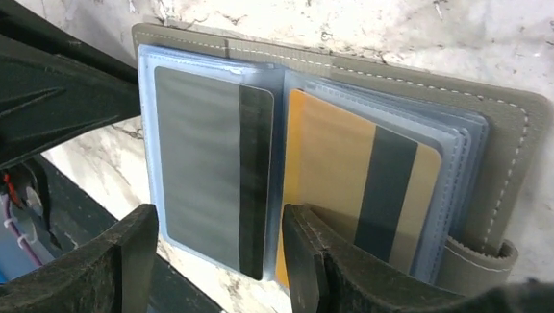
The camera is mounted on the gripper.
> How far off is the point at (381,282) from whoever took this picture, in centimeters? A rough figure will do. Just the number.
8
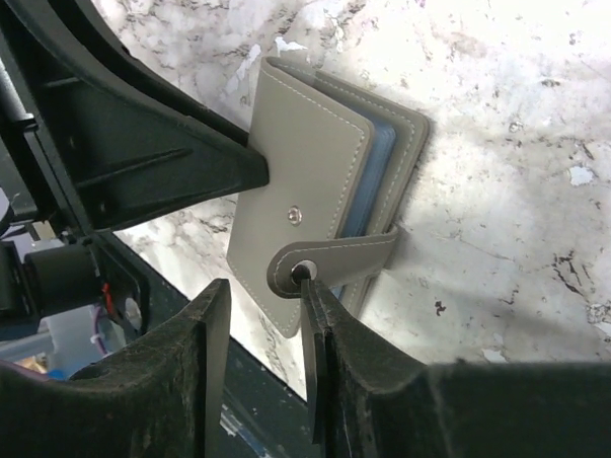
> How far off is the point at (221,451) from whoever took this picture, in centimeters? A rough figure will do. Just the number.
32
